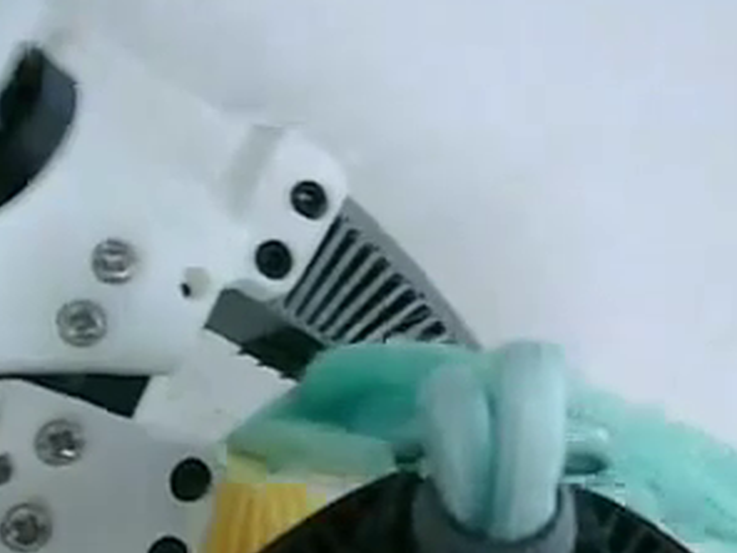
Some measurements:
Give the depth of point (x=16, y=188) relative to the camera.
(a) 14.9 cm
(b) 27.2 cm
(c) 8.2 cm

a

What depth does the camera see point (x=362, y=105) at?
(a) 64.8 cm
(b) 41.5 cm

b

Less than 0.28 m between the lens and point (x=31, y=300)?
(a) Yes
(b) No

a

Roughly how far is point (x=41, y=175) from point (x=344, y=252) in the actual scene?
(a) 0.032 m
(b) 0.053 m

b

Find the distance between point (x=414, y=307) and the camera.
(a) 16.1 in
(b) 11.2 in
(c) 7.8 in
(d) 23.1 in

c

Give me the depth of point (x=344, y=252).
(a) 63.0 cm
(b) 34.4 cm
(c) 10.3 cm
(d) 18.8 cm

d

